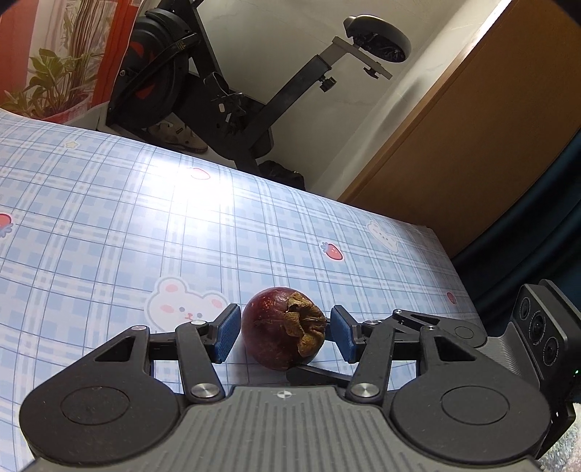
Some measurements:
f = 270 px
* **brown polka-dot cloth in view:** No.
